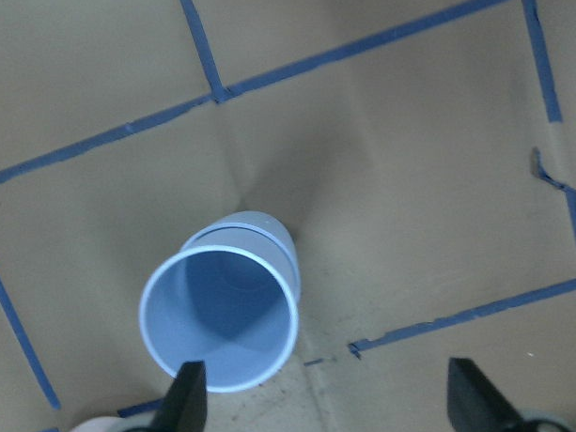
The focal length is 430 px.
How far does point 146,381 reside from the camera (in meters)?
0.40

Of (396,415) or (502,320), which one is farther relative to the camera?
(396,415)

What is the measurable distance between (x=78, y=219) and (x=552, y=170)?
1.278 feet

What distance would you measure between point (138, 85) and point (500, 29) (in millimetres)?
281

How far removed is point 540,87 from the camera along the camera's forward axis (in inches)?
12.83

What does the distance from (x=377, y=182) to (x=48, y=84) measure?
0.28 m

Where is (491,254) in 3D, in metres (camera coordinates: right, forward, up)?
(0.167, 0.353, -0.032)

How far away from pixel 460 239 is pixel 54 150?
0.34 m

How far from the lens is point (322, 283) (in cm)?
36.8

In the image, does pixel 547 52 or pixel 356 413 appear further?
pixel 356 413

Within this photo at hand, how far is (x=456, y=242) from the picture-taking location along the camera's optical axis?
35.3 cm

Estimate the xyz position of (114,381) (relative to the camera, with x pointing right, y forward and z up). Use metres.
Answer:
(-0.158, 0.399, -0.151)

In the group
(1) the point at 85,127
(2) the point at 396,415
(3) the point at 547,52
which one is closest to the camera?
(3) the point at 547,52

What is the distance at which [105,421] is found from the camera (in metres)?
0.39

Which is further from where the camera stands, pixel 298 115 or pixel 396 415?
pixel 396 415

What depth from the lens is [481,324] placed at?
365 mm

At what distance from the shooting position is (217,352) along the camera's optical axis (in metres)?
0.27

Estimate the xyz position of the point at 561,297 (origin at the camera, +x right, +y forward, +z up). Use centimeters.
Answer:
(22.7, 35.6, -6.8)

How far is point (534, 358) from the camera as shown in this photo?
1.207 feet

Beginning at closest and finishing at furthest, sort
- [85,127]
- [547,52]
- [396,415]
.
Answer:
1. [547,52]
2. [85,127]
3. [396,415]

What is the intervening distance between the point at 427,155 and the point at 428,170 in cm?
1.2

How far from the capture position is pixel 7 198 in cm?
37.1

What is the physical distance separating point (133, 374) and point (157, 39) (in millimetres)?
289
